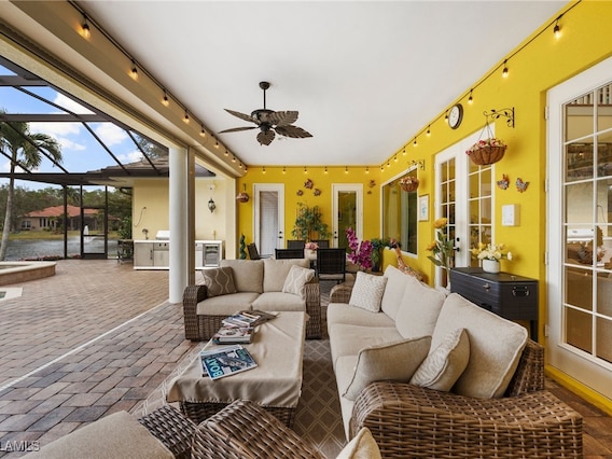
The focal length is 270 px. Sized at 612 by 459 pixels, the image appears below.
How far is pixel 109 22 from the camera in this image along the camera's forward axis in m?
2.35

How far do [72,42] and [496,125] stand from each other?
409 centimetres

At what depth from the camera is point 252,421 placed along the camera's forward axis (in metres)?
1.03

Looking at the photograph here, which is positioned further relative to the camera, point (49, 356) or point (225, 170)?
point (225, 170)

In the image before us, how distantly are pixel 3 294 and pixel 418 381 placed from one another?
24.1 ft

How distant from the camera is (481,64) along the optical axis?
286cm

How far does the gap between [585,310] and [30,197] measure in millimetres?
12867

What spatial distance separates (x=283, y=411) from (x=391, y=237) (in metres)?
5.77

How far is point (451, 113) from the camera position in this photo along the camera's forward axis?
3654 mm

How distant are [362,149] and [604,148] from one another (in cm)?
437

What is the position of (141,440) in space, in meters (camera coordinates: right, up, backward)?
(-0.65, -0.83, -1.06)

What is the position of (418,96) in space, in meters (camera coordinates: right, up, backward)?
(1.53, 1.80, -3.58)

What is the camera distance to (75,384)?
2.28 metres

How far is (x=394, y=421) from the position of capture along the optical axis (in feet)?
3.46

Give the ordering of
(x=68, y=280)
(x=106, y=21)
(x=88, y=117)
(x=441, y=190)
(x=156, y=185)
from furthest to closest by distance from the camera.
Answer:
(x=156, y=185), (x=68, y=280), (x=88, y=117), (x=441, y=190), (x=106, y=21)

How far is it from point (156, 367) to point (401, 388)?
233cm

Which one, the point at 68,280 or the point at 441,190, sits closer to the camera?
the point at 441,190

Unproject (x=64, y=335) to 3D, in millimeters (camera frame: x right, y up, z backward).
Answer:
(-2903, -1275, -3263)

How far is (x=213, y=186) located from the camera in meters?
8.54

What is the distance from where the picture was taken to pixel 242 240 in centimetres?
729

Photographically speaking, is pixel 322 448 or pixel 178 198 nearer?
pixel 322 448

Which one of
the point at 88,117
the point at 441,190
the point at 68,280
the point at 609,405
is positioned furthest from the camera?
the point at 68,280

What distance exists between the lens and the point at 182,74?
3.15 meters
